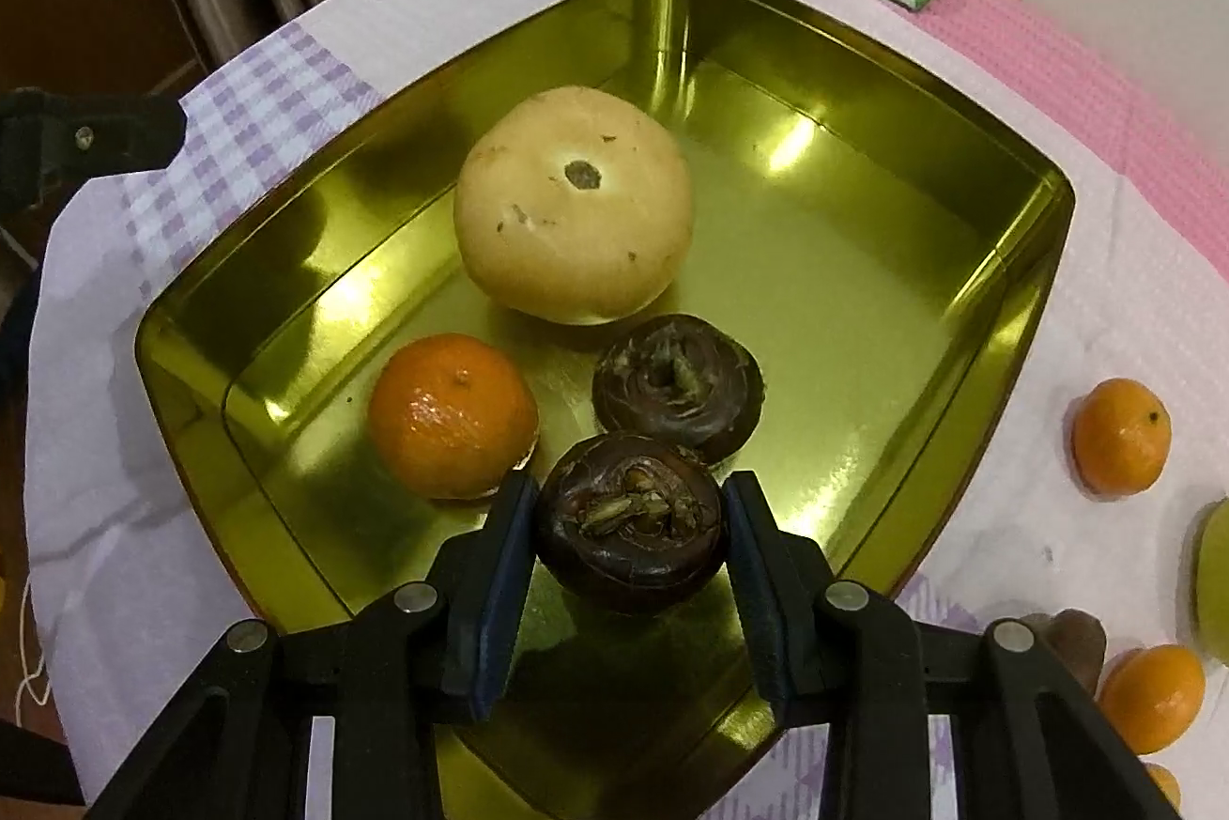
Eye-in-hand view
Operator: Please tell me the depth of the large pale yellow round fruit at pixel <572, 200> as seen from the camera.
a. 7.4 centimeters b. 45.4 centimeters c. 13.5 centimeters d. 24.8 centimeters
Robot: c
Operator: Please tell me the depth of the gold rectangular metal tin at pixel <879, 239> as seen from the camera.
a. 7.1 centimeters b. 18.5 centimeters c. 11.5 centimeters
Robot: b
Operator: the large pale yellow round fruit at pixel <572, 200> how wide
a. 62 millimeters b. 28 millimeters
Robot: a
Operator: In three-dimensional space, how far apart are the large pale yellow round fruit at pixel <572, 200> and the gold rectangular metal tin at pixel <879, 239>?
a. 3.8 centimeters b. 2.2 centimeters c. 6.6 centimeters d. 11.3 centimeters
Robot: d
